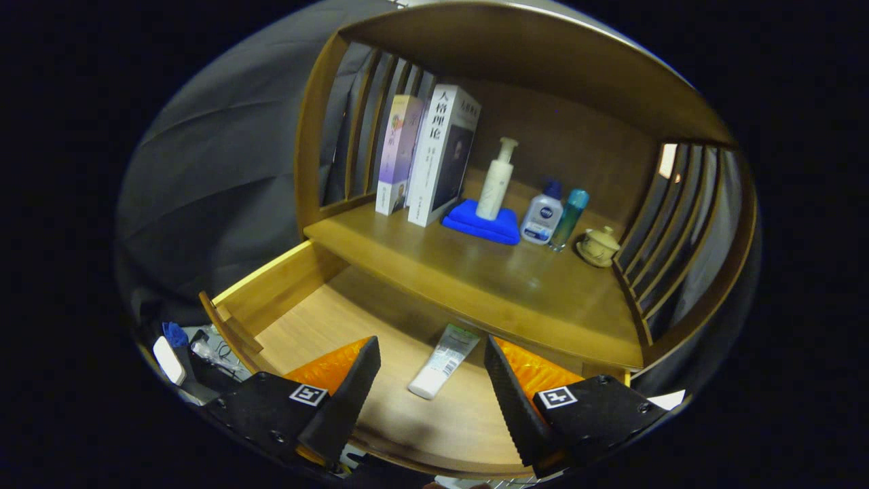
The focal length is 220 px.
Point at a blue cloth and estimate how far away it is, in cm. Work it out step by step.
Location: (499, 229)
Endpoints: (450, 212), (517, 229)
Apparent size = sqrt((517 - 450)^2 + (229 - 212)^2) = 69 px
Actual size ≈ 11.9 cm
Distance = focal length * actual size / apparent size = 220 * 11.9 / 69 = 37.9 cm
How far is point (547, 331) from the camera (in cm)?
20.4
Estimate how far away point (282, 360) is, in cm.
20.6
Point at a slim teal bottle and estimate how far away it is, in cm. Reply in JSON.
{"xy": [578, 201], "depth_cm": 31.7}
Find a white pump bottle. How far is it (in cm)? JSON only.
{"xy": [499, 174], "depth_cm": 35.6}
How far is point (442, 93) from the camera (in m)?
0.234
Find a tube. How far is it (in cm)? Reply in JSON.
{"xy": [457, 343], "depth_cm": 28.4}
